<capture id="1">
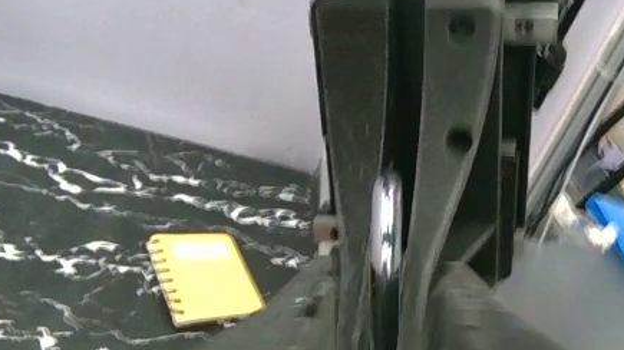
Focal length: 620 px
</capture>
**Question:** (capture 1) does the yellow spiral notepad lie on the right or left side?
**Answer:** Left

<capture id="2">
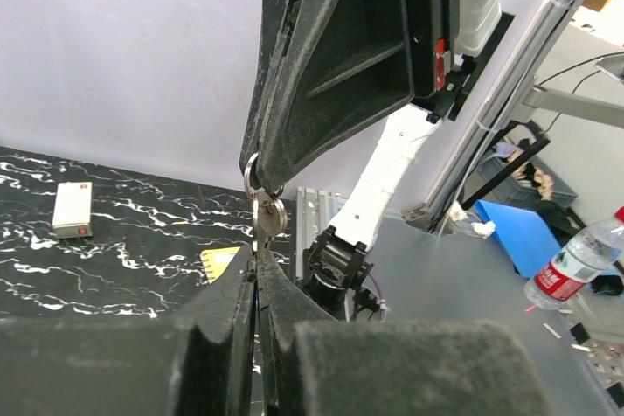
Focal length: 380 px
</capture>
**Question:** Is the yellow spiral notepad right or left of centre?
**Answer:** Left

